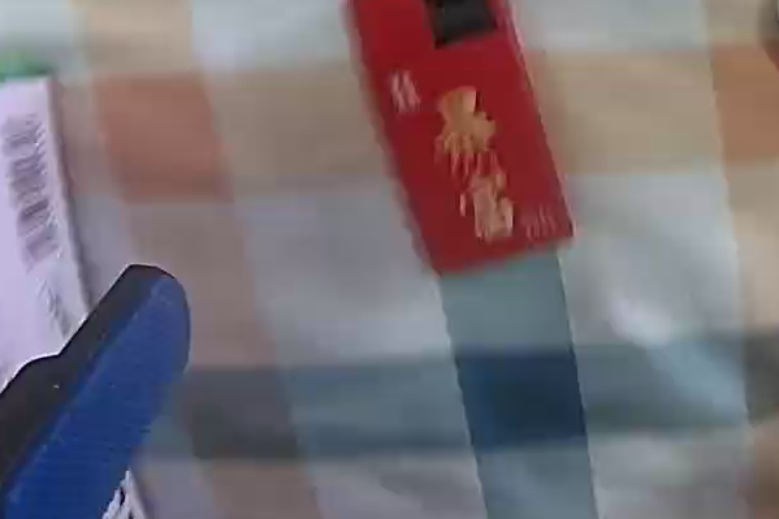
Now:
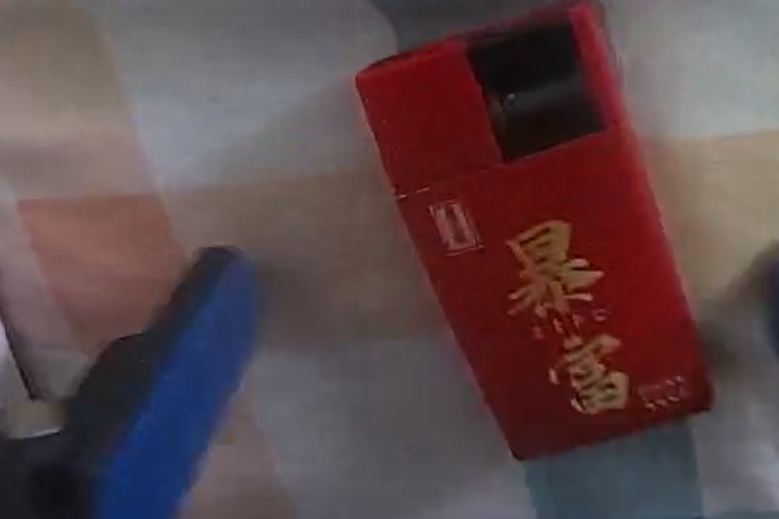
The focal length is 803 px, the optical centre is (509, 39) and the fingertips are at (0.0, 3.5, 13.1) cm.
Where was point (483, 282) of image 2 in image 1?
[419, 130]
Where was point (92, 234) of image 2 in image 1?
[149, 104]
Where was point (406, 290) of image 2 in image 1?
[368, 141]
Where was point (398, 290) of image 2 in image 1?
[363, 142]
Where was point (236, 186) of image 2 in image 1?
[258, 69]
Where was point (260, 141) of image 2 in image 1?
[280, 37]
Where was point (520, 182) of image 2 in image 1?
[446, 65]
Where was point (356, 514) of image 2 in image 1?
[317, 332]
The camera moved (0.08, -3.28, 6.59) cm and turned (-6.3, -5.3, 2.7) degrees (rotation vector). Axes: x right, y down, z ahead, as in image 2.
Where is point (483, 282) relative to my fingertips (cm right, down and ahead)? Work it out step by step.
Match in image 1: (419, 130)
Lens distortion: small
With the camera's turn undone = (419, 130) rotated by (6.3, 5.3, -2.7) degrees = (496, 43)
Disparity in y = 43 - 282 = -239 px
Pixels from centre = 43 - 39 = 4 px
Depth = (focal length * move down - pixels from centre * move ahead) / disparity = (803 * (-3.28) - 4 * 6.59) / (-239) = (-2633.84 - 26.36) / (-239) = -2660.2 / (-239) = 11.1 cm
Right of the camera = (x - centre x) * depth / focal length = (483 - 509) * 11.1 / 803 = -0.4 cm
Down from the camera = (y - centre y) * depth / focal length = (282 - 39) * 11.1 / 803 = 3.4 cm
From the fingertips = (right, down, depth) - fingertips = (-0.4, 3.4, 11.1) - (0.0, 3.5, 13.1) = (-0.4, -0.1, -2.0) cm
Between the fingers? yes
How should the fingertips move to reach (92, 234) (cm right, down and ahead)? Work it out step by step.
Match in image 1: (149, 104)
Lens distortion: noticeable, but triangulation still works here
With the camera's turn undone = (149, 104) rotated by (6.3, 5.3, -2.7) degrees = (237, 29)
Disparity in y = 29 - 234 = -205 px
Pixels from centre = 29 - 39 = -10 px
Depth = (focal length * move down - pixels from centre * move ahead) / disparity = (803 * (-3.28) - (-10) * 6.59) / (-205) = (-2633.84 - (-65.9)) / (-205) = -2567.94 / (-205) = 12.5 cm
Right of the camera: about -7.4 cm
Down from the camera: about 3.4 cm
From the fingertips = (right, down, depth) - fingertips = (-7.4, 3.4, 12.5) - (0.0, 3.5, 13.1) = (-7.4, -0.1, -0.6) cm
Between the fingers? no
